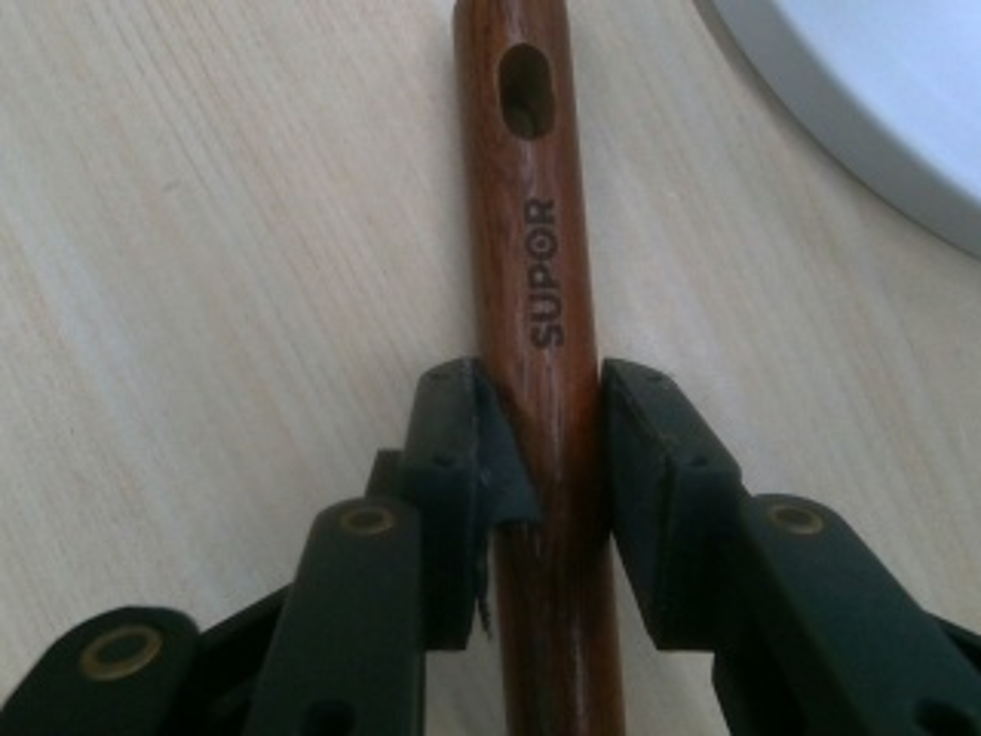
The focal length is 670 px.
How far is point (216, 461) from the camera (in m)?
0.109
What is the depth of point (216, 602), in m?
0.109
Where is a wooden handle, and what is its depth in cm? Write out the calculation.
Position in the image: (562, 332)
Opposite edges: (489, 371), (596, 363)
Apparent span = sqrt((596 - 489)**2 + (371 - 363)**2) = 107 px
Physical span ~ 1.4 cm
Distance = focal length * physical span / apparent span = 670 * 1.4 / 107 = 8.8 cm
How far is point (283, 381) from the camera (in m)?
0.110
